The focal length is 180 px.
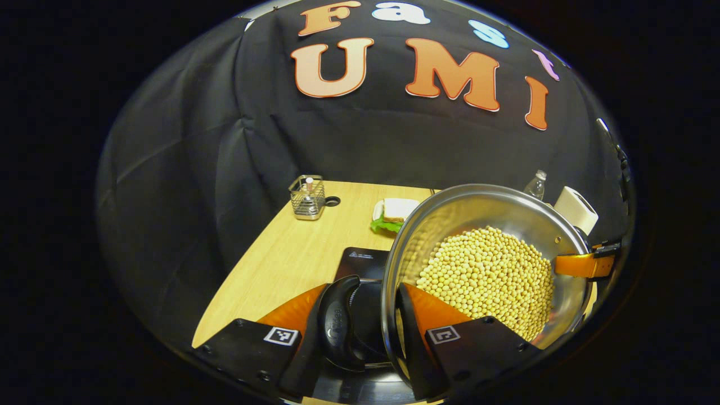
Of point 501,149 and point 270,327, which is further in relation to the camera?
point 501,149

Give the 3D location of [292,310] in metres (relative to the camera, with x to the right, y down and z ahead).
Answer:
(-0.037, 0.067, 0.077)

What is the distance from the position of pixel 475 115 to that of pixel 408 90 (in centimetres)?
19.9

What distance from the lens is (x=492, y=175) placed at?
44.3cm

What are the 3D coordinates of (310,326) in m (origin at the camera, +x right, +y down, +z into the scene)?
(-0.024, 0.066, 0.063)

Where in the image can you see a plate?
(409, 205)

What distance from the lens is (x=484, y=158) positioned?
42.5cm

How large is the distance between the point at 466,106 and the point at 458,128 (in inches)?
3.24

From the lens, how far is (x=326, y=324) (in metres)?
0.069

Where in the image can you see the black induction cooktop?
(360, 260)

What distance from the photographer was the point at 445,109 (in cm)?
38.2

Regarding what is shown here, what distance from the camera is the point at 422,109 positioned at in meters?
0.401

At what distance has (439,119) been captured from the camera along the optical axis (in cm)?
40.5

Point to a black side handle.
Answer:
[337, 326]

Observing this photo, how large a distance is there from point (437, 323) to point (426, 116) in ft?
1.641

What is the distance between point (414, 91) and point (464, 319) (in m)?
0.512

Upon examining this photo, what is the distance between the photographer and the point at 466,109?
36.2 cm

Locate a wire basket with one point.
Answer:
(308, 198)

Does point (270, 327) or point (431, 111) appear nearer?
point (270, 327)

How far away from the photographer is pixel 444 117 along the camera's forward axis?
397 millimetres

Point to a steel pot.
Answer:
(477, 208)
